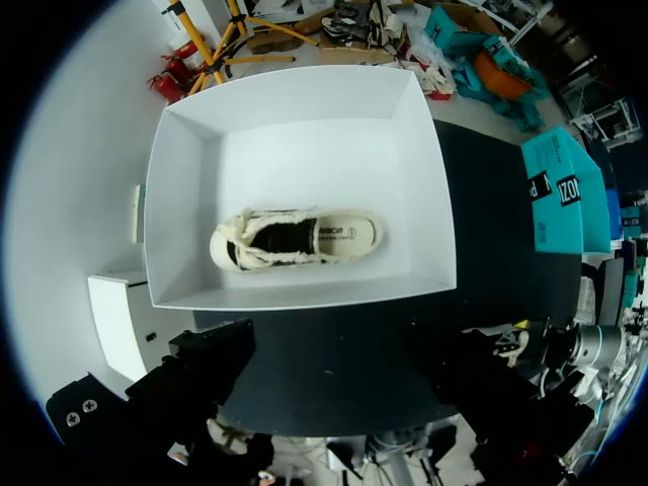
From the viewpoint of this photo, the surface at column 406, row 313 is 14 inches away.
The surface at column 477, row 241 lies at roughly 14 inches from the camera.
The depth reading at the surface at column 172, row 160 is 10 inches.
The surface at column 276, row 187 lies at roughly 13 inches from the camera.
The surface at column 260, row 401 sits 14 inches from the camera.
